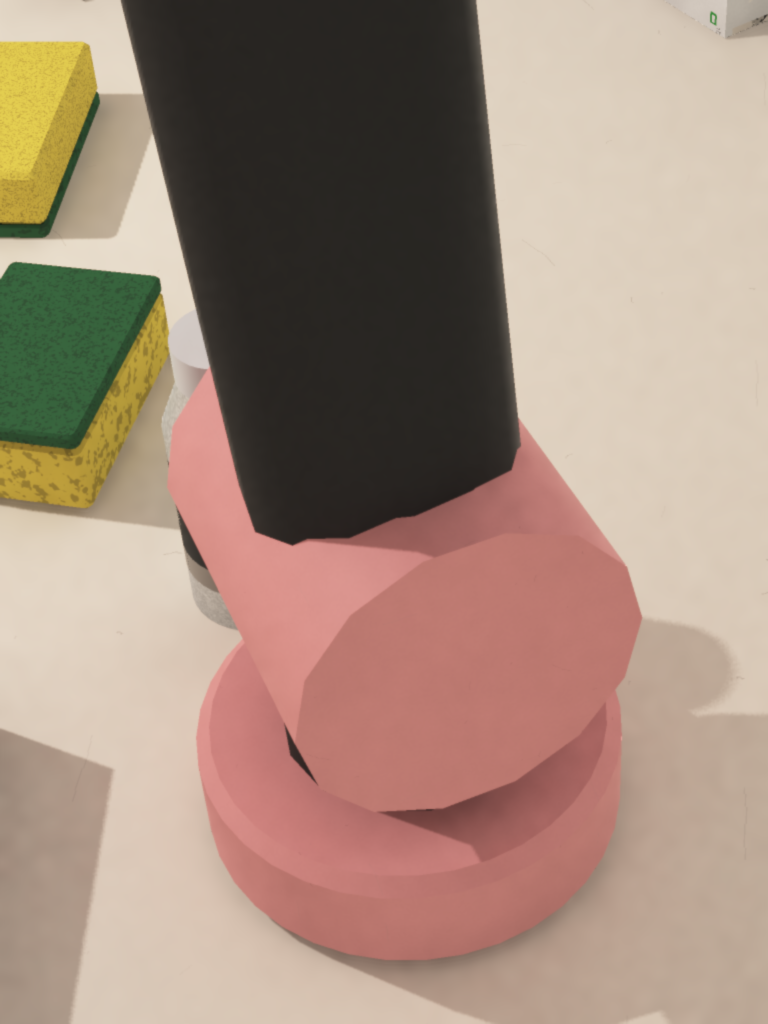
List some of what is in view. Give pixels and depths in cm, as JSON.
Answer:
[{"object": "sponge", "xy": [73, 375], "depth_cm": 64.2}]

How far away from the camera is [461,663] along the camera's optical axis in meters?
0.446

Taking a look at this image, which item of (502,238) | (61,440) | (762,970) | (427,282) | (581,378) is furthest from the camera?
(502,238)

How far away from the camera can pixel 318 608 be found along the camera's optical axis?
16.95 inches

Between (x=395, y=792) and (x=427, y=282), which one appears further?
(x=395, y=792)

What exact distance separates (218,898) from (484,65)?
1.406ft

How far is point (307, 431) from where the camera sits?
1.356ft

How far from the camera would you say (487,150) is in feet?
1.307

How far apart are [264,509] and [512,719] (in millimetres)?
80

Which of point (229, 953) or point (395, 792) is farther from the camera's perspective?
point (229, 953)

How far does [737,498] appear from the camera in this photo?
2.062 ft

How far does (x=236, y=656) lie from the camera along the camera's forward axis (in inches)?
21.43

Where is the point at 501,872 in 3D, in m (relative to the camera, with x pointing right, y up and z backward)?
(0.029, -0.090, -0.490)

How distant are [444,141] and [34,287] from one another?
332mm

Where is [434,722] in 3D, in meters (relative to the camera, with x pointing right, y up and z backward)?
(0.012, -0.049, -0.456)

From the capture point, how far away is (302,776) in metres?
0.512

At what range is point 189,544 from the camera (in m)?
0.585
